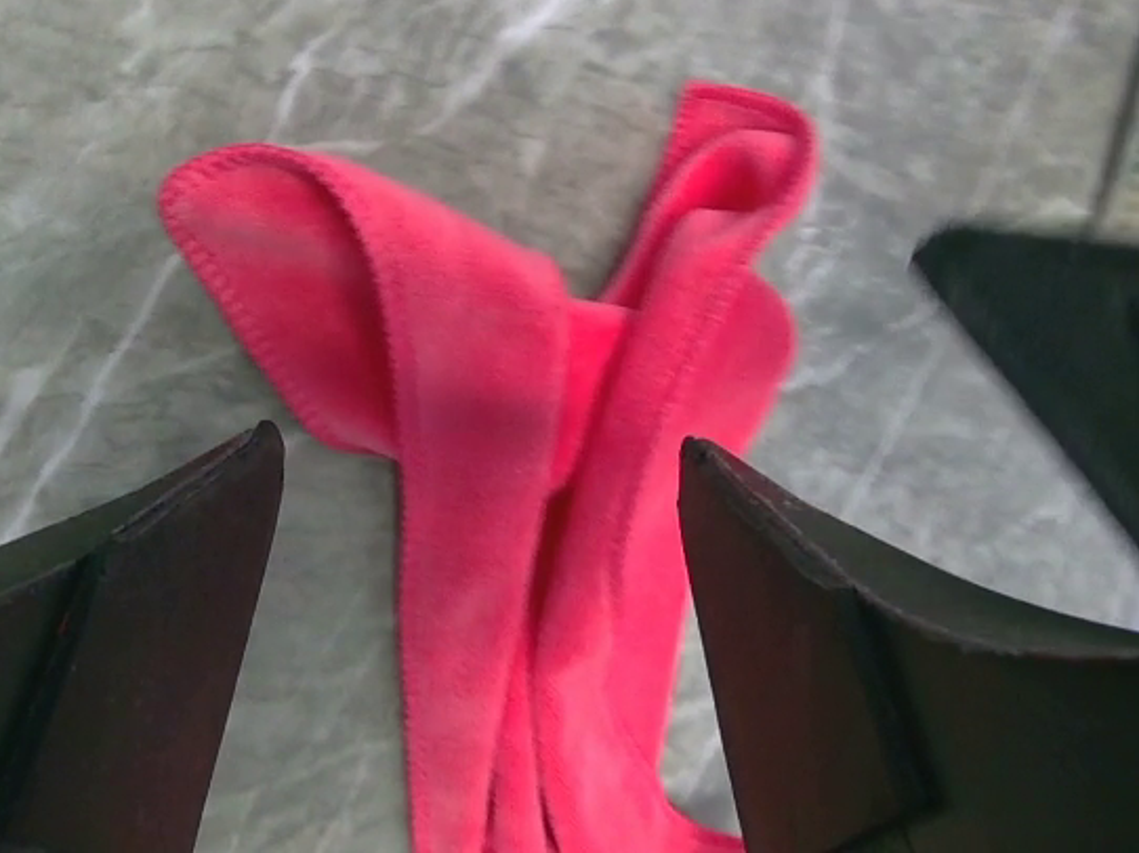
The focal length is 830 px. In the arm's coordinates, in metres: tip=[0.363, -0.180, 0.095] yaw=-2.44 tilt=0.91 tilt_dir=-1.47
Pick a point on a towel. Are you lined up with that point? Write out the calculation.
Towel: pixel (425, 343)
Spot straight below the gripper: (322, 385)
Offset right in the picture: about 0.016 m
Offset up in the picture: about 0.013 m
Picture right, in the arm's axes = (cos(yaw), sin(yaw)) = (cos(-2.44), sin(-2.44)) = (-0.764, -0.645)
Picture up, in the arm's axes = (-sin(yaw), cos(yaw)) = (0.645, -0.764)
Move = offset right * picture right + offset up * picture up = 0.016 * (-0.764, -0.645) + 0.013 * (0.645, -0.764) = (-0.004, -0.020) m
Goal = tip + move = (0.363, -0.180) + (-0.004, -0.020) = (0.359, -0.200) m
Distance to move = sqrt((-0.004)^2 + (-0.020)^2) = 0.02040 m
Lined up (within 0.02 m)? 0.02040 >= 0.02, so no
